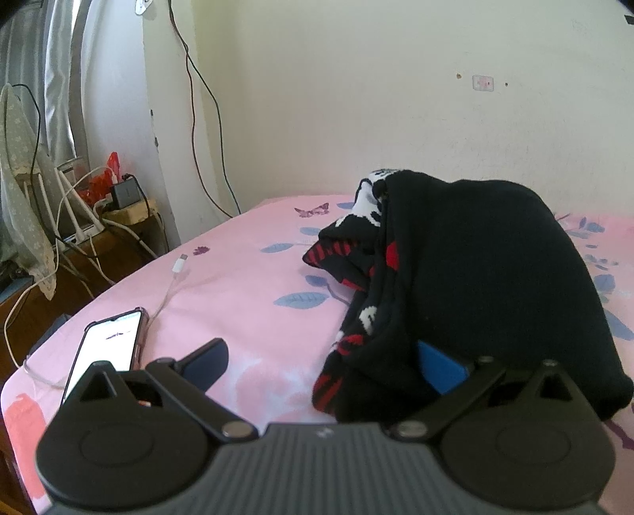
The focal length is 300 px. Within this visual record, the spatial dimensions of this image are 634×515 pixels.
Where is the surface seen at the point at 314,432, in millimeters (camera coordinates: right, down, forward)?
(-2, 36, 58)

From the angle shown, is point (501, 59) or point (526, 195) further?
point (501, 59)

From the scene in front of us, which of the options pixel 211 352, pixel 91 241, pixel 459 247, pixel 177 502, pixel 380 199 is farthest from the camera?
pixel 91 241

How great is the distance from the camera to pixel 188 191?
574 millimetres

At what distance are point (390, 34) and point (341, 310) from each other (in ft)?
1.440

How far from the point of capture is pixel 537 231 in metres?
0.170

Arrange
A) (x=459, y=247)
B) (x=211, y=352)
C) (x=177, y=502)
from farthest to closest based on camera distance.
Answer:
(x=459, y=247), (x=211, y=352), (x=177, y=502)

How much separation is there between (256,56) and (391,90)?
10.89 inches

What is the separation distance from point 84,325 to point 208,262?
0.579 feet

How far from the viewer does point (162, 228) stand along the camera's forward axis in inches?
20.48

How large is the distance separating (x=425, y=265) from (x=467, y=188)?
84mm

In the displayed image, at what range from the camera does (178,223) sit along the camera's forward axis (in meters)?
0.566

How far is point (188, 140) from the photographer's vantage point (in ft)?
1.790

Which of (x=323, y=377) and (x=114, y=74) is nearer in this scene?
(x=323, y=377)

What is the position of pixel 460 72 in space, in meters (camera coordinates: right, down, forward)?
(0.210, -0.302, 0.346)

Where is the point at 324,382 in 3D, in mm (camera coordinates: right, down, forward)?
(0, 55, 136)

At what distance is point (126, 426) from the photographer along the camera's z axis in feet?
0.166

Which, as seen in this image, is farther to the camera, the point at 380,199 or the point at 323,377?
the point at 380,199

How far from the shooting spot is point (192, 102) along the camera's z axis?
0.525 meters

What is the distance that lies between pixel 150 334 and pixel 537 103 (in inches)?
22.85

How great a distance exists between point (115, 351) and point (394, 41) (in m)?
0.544

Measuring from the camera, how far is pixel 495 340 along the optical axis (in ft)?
0.479

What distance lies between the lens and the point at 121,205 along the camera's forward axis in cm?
48.7
